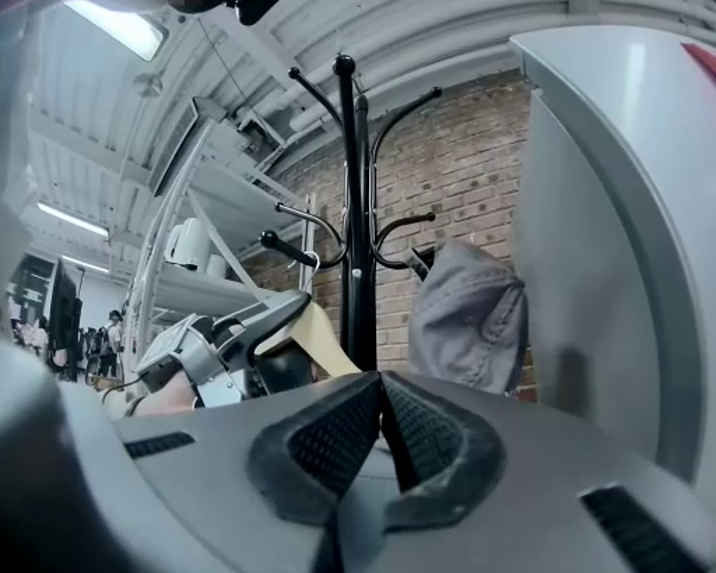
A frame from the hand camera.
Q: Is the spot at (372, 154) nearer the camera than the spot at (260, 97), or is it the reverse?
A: spot at (372, 154)
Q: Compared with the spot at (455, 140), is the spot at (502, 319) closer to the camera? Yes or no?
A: yes
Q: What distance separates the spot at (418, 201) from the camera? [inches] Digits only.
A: 33.2
